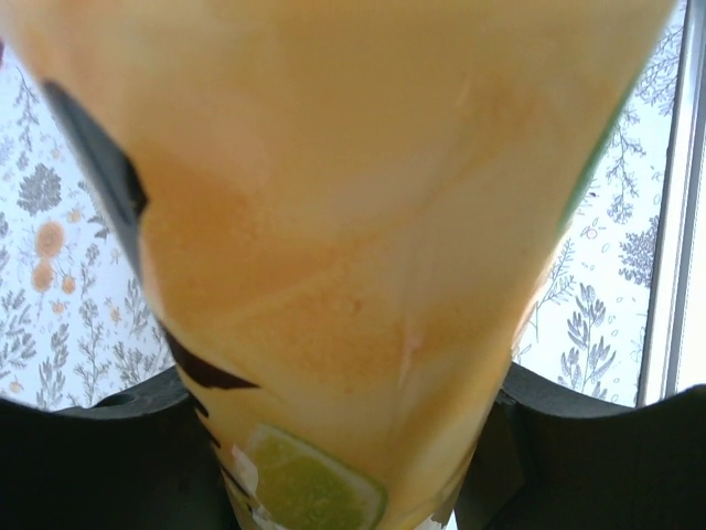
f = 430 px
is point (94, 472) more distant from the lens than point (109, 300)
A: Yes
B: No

B

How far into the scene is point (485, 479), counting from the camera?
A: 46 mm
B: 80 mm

B

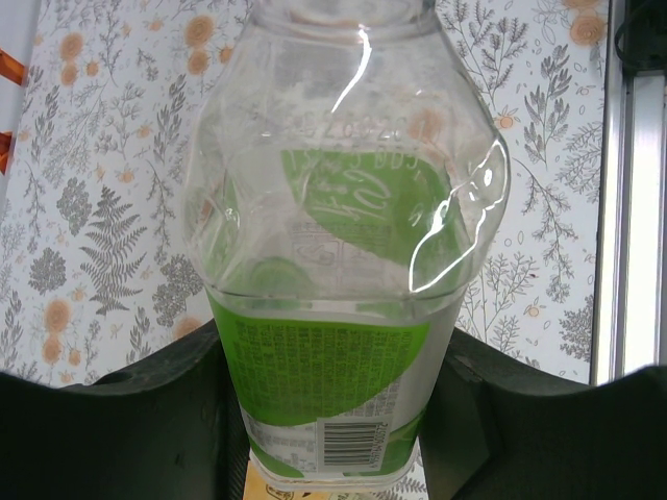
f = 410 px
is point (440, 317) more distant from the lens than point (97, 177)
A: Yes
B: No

B

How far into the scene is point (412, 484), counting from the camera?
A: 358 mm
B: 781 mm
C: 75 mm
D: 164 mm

A

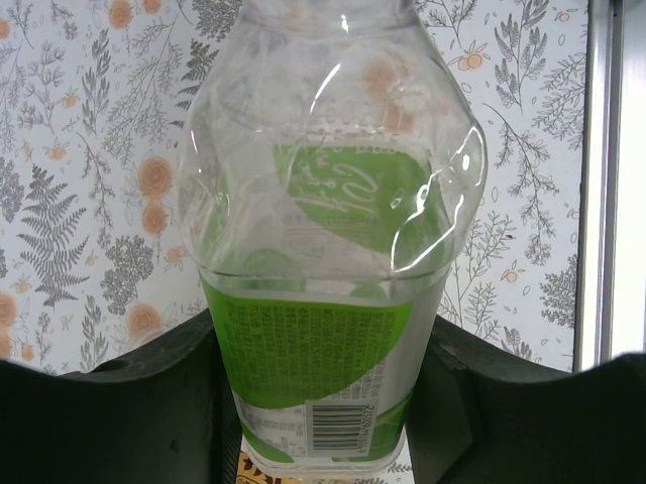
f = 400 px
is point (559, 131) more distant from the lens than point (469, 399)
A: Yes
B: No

A

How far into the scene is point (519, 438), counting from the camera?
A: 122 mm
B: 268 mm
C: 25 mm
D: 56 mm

D

